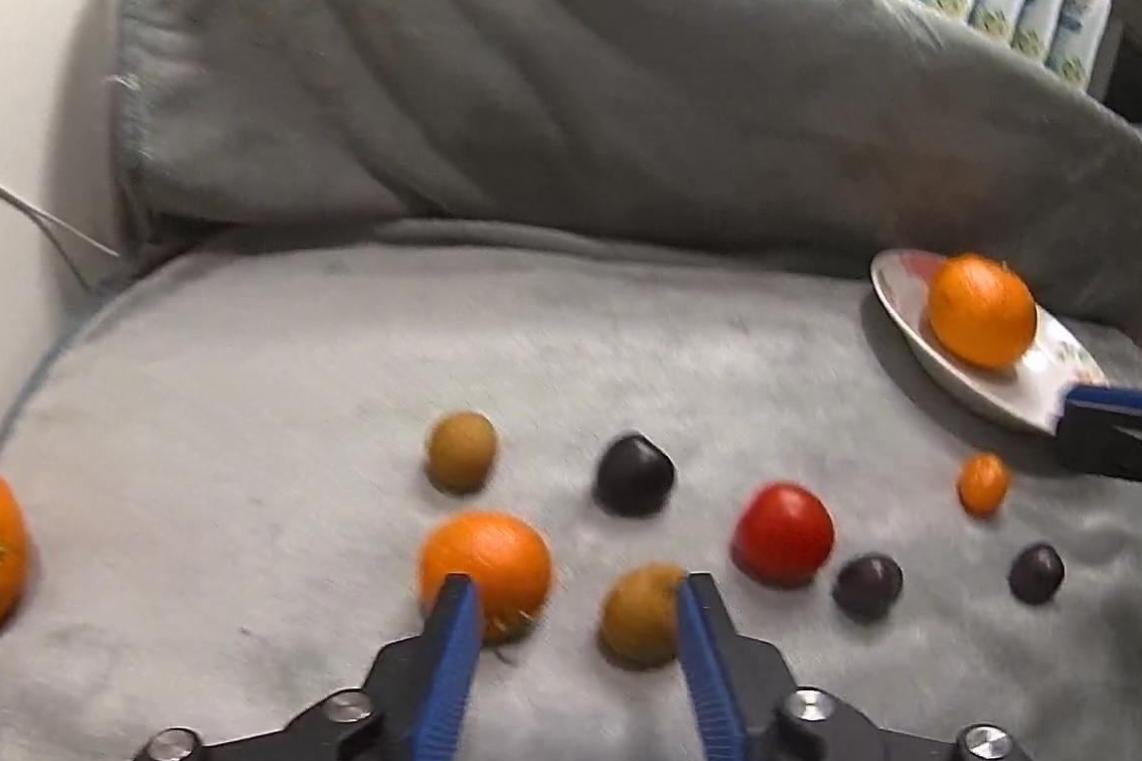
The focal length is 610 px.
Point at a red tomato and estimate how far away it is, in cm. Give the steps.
Location: (781, 541)
Edges: (757, 580), (812, 495)
Apparent size = √((812 − 757)² + (580 − 495)²) = 101 px
True size ≈ 3.2 cm
Distance from the camera = focal length × true size ÷ apparent size = 610 × 3.2 ÷ 101 = 19.3 cm
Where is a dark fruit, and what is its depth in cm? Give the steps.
Location: (632, 474)
Edges: (615, 515), (652, 442)
Apparent size = √((652 − 615)² + (515 − 442)²) = 82 px
True size ≈ 2.7 cm
Distance from the camera = focal length × true size ÷ apparent size = 610 × 2.7 ÷ 82 = 20.1 cm
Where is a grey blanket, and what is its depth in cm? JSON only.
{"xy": [213, 469], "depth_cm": 19.3}
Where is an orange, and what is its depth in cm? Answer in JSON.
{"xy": [980, 308], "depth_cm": 28.0}
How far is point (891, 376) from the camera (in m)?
0.293
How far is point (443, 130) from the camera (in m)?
0.287
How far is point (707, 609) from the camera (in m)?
0.107
